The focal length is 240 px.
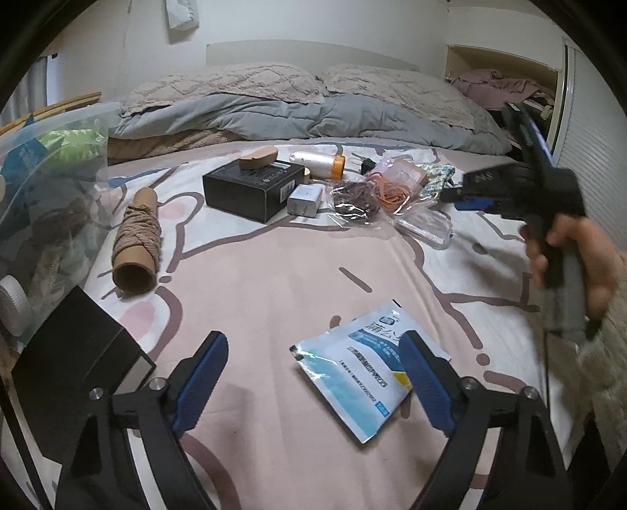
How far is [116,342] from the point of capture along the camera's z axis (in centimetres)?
10.2

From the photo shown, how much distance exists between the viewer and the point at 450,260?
9.41 inches

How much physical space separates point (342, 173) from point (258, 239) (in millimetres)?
204

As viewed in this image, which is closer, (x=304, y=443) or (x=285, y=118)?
(x=304, y=443)

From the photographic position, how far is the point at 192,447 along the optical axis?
0.324ft

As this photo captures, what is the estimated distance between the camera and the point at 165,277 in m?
0.202

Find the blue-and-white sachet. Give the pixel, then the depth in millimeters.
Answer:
(363, 364), 135 millimeters

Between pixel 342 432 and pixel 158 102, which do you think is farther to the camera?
pixel 158 102

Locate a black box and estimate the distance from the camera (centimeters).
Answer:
(254, 188), 24.8 centimeters

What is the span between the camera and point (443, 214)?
1.045 feet

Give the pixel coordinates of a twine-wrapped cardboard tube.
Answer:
(136, 240)

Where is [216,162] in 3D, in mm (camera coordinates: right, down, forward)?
(-167, -189, 372)

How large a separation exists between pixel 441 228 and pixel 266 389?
28.6 cm

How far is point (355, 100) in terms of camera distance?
643mm

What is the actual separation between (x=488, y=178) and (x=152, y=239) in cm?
32.3

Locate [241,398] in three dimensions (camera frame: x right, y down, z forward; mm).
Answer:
(-42, 78, 127)

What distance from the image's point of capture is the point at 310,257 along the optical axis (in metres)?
0.227

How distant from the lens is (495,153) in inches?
29.87

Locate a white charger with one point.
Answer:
[305,199]

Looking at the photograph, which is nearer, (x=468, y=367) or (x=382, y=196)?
(x=468, y=367)

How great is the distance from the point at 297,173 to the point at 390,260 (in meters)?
0.165

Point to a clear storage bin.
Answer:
(48,188)
